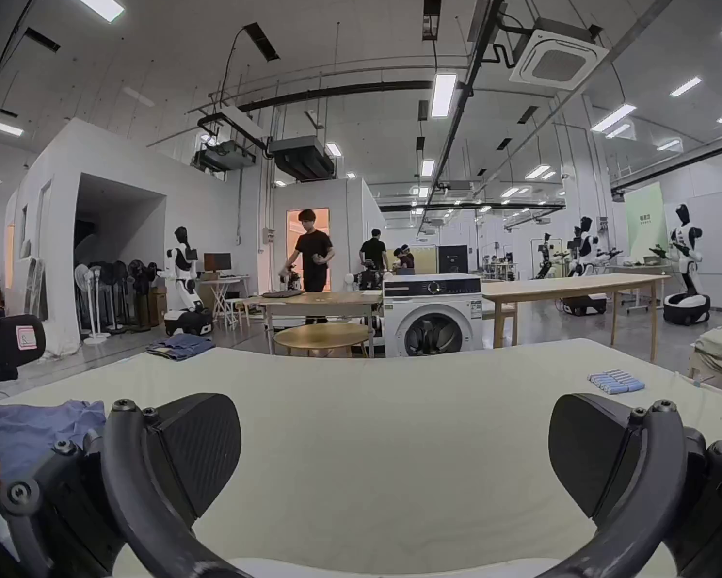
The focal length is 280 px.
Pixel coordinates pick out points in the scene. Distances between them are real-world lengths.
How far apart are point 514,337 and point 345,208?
504.2 cm

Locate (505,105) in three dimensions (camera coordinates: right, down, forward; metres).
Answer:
(3.836, -4.942, 5.630)

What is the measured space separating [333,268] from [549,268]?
17.049ft

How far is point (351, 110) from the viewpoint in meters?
6.532

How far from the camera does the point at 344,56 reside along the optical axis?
4281 millimetres

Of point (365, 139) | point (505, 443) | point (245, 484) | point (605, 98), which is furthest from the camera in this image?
point (365, 139)

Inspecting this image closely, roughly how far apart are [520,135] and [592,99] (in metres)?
3.050

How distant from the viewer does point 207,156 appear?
16.177ft

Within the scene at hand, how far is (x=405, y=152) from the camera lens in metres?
8.575

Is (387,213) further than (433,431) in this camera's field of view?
Yes

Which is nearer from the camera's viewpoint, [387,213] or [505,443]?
[505,443]

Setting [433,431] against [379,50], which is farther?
[379,50]

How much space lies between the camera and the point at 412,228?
27.593 feet

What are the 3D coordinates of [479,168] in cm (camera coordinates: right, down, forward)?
(403.3, -413.0, 821.9)

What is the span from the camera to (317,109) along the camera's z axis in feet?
20.570

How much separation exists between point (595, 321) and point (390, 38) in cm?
603.7

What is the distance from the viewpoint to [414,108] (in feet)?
20.741

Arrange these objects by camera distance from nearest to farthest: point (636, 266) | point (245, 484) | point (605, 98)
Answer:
point (245, 484) < point (636, 266) < point (605, 98)

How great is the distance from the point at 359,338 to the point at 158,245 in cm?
454.4

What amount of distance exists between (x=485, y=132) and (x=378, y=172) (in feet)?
12.780

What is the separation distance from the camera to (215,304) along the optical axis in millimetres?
4467

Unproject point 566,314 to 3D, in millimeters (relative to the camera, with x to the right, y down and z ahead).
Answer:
(3407, 522, 3761)

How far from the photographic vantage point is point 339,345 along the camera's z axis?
5.770 ft
